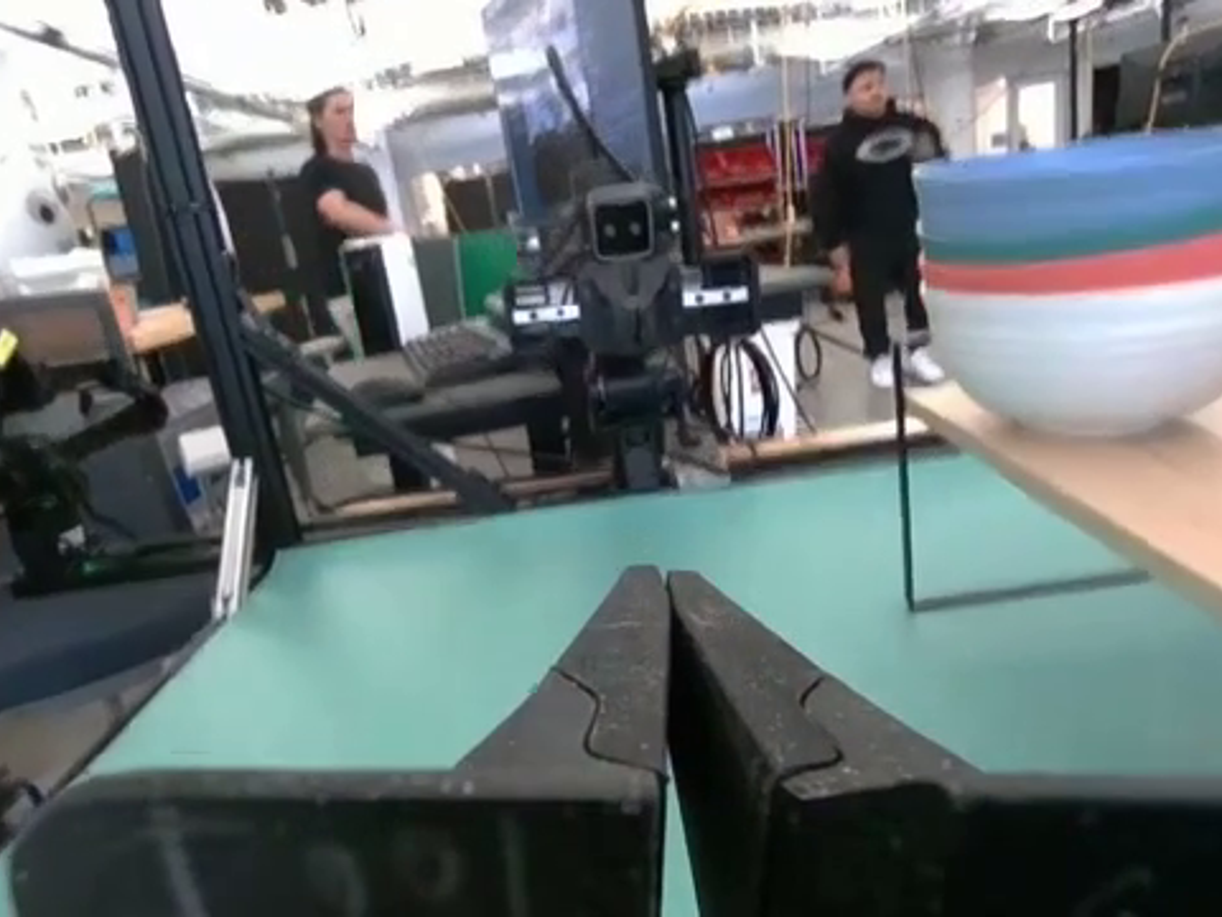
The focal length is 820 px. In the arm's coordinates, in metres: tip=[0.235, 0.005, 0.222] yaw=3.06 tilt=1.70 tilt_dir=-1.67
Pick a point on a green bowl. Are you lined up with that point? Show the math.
Green bowl: at (1129, 238)
Spot straight below the gripper: below the picture
Gap right in the picture ≈ 0.208 m
Gap up in the picture ≈ 0.226 m
Picture right, in the arm's axes = (cos(yaw), sin(yaw)) = (cos(3.06), sin(3.06)) = (-0.997, 0.082)
Picture up, in the arm's axes = (-sin(yaw), cos(yaw)) = (-0.082, -0.997)
Move = gap right × picture right + gap up × picture up = 0.208 × (-0.997, 0.082) + 0.226 × (-0.082, -0.997) = (-0.226, -0.208) m
Goal = tip + move = (0.235, 0.005) + (-0.226, -0.208) = (0.009, -0.203) m
Distance to move = √((-0.226)² + (-0.208)²) = 0.307 m
Lined up (within 0.02 m)? 0.307 ≥ 0.02, so no
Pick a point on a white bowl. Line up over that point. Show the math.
White bowl: at (1095, 365)
Spot straight below the gripper: below the picture
Gap right in the picture ≈ 0.203 m
Gap up in the picture ≈ 0.241 m
Picture right, in the arm's axes = (cos(yaw), sin(yaw)) = (cos(3.06), sin(3.06)) = (-0.997, 0.082)
Picture up, in the arm's axes = (-sin(yaw), cos(yaw)) = (-0.082, -0.997)
Move = gap right × picture right + gap up × picture up = 0.203 × (-0.997, 0.082) + 0.241 × (-0.082, -0.997) = (-0.222, -0.224) m
Goal = tip + move = (0.235, 0.005) + (-0.222, -0.224) = (0.013, -0.219) m
Distance to move = √((-0.222)² + (-0.224)²) = 0.315 m
Already lined up (within 0.02 m)? 0.315 ≥ 0.02, so no
